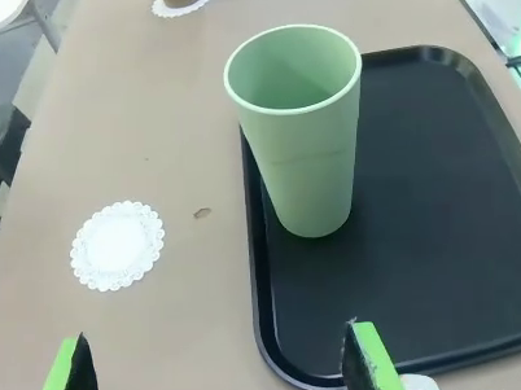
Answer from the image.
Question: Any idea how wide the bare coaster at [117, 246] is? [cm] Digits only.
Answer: 9.8

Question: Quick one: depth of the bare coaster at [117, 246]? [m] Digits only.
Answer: 0.438

